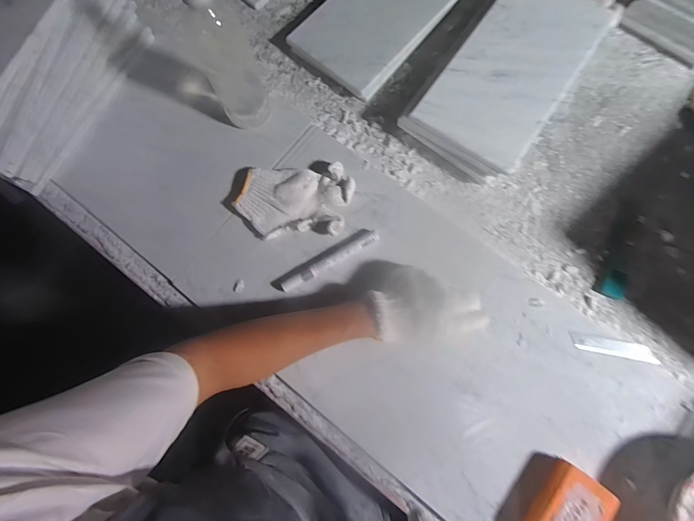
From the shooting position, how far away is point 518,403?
1.406 feet

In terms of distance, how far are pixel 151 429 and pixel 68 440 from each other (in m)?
0.063

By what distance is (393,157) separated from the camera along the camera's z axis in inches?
20.38

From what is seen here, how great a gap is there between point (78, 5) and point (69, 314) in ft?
4.597

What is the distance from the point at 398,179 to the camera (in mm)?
510

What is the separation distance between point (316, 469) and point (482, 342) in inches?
10.12

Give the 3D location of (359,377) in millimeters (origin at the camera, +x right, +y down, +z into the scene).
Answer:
(15, 146, 438)

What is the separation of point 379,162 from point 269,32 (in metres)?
0.292

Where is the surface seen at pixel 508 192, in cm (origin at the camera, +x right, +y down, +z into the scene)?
(23.1, -9.7, 50.1)

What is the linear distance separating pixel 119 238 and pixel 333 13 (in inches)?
18.36

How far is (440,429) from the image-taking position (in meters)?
0.426

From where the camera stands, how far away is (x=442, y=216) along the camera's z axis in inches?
19.50

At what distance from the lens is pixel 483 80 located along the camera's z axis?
0.474 m

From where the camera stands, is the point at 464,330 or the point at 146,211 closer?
the point at 464,330

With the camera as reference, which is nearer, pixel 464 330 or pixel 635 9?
pixel 464 330

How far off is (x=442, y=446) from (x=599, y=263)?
1.054ft

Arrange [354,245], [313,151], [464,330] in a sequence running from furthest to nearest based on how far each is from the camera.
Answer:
[313,151]
[354,245]
[464,330]

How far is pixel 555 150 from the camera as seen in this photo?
514 mm

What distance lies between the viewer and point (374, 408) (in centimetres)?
43.3

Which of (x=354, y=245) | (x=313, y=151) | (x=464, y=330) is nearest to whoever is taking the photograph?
(x=464, y=330)

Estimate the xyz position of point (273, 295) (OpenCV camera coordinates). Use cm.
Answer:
(-9.8, 4.7, 46.7)

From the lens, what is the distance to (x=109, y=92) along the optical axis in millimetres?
545

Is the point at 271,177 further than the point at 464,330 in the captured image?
Yes
